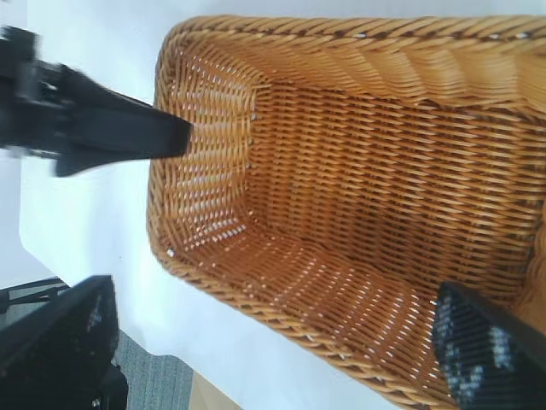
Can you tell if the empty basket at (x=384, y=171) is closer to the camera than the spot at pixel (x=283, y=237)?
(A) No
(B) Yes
B
